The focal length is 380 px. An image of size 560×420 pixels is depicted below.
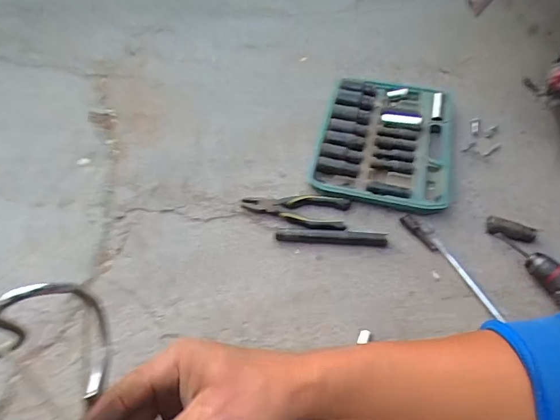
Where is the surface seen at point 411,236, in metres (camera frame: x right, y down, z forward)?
(0.221, 0.045, 0.625)

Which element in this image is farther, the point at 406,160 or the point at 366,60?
the point at 366,60

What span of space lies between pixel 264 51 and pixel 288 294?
25.82 inches

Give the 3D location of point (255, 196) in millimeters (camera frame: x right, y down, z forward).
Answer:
(-45, -26, 708)

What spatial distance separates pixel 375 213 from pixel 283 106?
0.35 metres

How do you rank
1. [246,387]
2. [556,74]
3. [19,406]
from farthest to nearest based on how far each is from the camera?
1. [556,74]
2. [19,406]
3. [246,387]

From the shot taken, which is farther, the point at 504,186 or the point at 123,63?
the point at 123,63

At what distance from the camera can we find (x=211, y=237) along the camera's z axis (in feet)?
2.19

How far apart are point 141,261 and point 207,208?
14.3 cm

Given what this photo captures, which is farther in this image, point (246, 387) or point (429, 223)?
point (429, 223)

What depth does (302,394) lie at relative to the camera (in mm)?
232

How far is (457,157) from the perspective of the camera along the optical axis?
72.0 cm

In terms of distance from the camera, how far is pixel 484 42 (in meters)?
0.87

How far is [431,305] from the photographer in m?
0.56

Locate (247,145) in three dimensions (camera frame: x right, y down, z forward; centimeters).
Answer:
(-6.6, -13.2, 77.5)

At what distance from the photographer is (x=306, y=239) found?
63.7 centimetres

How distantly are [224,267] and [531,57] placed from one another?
982mm

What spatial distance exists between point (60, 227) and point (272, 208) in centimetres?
37.8

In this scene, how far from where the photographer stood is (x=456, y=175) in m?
0.69

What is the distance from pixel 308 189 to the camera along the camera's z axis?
27.18 inches

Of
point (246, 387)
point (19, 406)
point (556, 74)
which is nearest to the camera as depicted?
point (246, 387)

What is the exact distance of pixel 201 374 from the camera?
234mm

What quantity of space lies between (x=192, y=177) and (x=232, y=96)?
0.27 m
